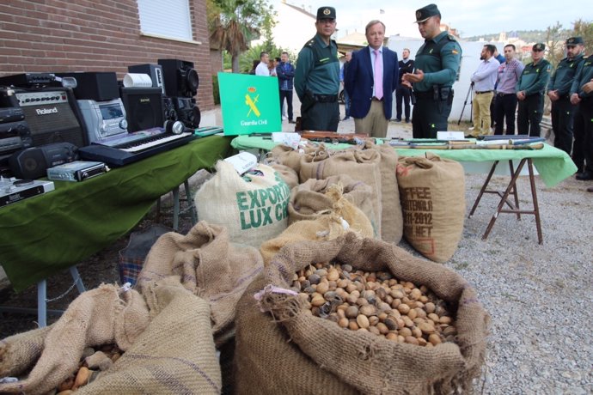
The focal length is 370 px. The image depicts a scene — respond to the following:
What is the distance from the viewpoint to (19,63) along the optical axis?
341cm

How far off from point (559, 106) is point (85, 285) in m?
6.24

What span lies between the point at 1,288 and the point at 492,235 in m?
3.74

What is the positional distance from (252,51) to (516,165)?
24.4 meters

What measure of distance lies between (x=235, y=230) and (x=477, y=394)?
51.1 inches

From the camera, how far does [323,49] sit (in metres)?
3.86

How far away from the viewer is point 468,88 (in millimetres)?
10914

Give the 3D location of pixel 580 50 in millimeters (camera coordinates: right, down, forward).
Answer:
(3989, -2070, 5266)

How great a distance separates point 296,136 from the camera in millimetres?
3131

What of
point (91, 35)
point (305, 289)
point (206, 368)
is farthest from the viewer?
point (91, 35)

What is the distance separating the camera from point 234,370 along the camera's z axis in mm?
1212

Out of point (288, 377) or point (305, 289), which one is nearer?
point (288, 377)

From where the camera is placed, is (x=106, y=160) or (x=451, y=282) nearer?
(x=451, y=282)

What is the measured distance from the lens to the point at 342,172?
2.36 metres

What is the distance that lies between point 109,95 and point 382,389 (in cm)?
221

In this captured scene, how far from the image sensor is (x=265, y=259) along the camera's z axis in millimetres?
1522

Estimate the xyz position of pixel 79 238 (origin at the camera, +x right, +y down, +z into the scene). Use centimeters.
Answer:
(-103, 19, 177)

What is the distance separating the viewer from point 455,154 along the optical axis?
113 inches

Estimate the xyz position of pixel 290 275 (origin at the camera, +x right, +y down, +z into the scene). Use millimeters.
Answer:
(-17, 242, 1168)

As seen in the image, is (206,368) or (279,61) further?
(279,61)

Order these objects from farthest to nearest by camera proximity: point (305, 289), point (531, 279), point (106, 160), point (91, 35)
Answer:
point (91, 35), point (531, 279), point (106, 160), point (305, 289)

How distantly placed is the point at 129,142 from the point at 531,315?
262 centimetres

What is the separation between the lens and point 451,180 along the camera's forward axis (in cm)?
258
